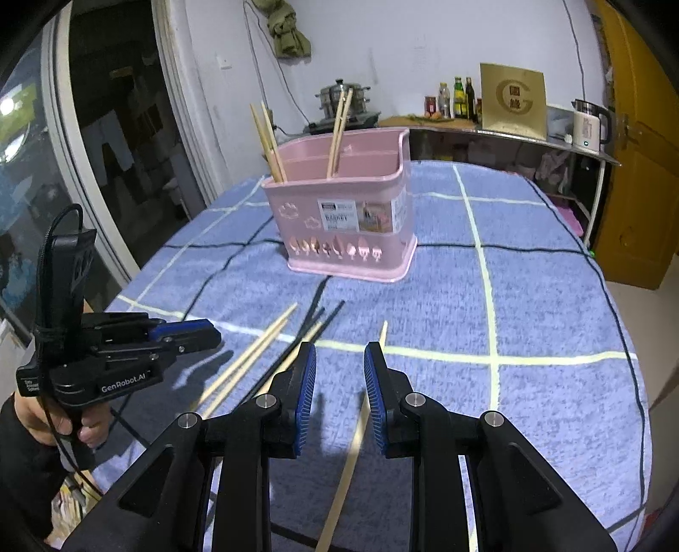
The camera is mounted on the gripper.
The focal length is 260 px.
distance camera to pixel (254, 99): 111.2 cm
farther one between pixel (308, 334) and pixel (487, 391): pixel (308, 334)
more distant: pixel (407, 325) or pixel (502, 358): pixel (407, 325)
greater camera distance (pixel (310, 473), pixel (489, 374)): pixel (489, 374)
